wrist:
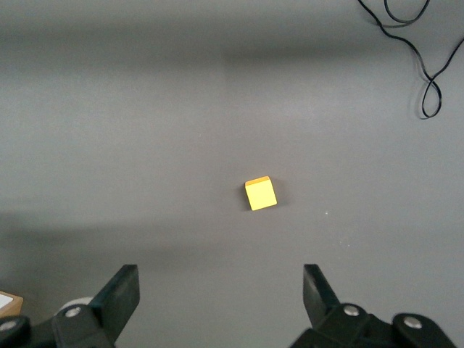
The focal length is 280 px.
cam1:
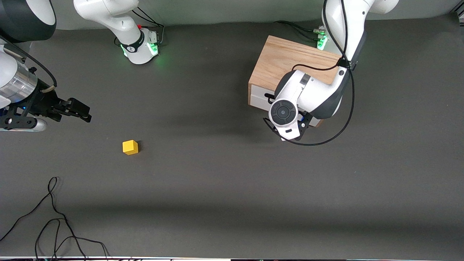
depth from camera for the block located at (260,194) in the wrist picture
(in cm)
roughly 54.1 centimeters

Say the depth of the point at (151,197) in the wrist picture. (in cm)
roughly 59.8 centimeters

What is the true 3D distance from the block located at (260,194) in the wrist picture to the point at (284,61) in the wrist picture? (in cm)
roughly 26.8 centimeters

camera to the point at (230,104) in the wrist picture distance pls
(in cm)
roughly 56.9 centimeters

